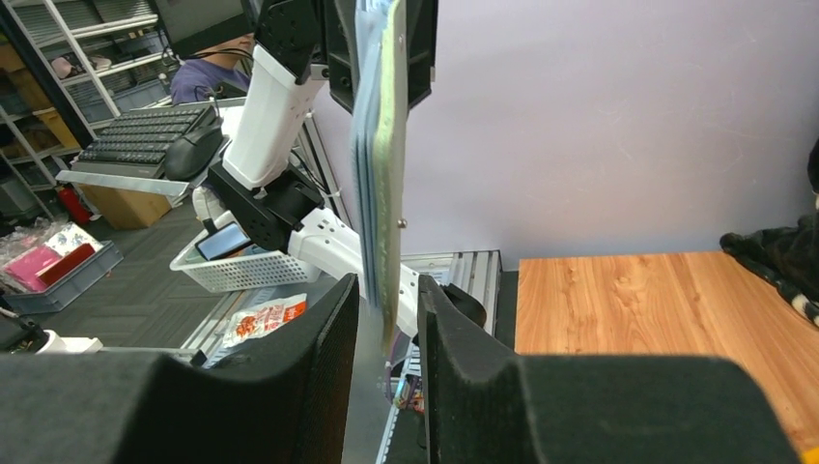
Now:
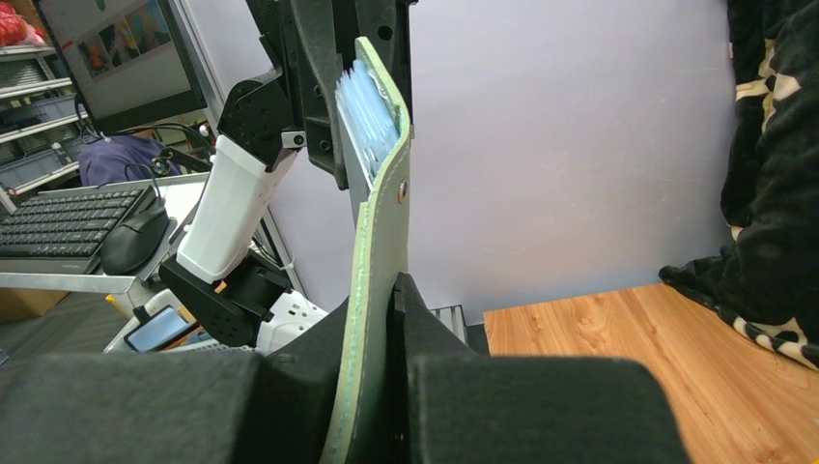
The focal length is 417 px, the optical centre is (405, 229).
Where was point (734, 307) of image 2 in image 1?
[797, 284]
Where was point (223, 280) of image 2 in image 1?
[262, 189]
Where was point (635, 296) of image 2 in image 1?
[687, 261]
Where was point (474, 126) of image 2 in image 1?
[527, 63]
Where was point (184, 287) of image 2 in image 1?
[228, 192]
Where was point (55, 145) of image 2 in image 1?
[161, 75]
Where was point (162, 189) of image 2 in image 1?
[222, 110]
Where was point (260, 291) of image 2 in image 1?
[295, 203]
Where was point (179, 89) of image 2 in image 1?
[235, 12]
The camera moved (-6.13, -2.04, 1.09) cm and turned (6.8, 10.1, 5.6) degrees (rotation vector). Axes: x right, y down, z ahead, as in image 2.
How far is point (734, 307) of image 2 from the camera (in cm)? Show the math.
Same point in image 1: (797, 284)
Lens distortion: small
With the camera's turn undone = (797, 284) rotated by (-6.8, -10.1, -5.6) degrees = (687, 294)
Parallax in x = 687 - 734 = -47 px
Pixels from centre = 687 - 405 = 282 px
Depth = (focal length * move right - pixels from centre * move ahead) / parallax = (417 * (-6.13) - 282 * 1.09) / (-47) = (-2556.21 - 307.38) / (-47) = -2863.59 / (-47) = 60.9 cm
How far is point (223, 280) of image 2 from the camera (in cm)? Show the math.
Same point in image 1: (262, 189)
Lens distortion: small
With the camera's turn undone = (262, 189) rotated by (-6.8, -10.1, -5.6) degrees = (173, 256)
Parallax in x = 173 - 223 = -50 px
Pixels from centre = 173 - 405 = -232 px
Depth = (focal length * move right - pixels from centre * move ahead) / parallax = (417 * (-6.13) - (-232) * 1.09) / (-50) = (-2556.21 - (-252.88)) / (-50) = -2303.33 / (-50) = 46.1 cm
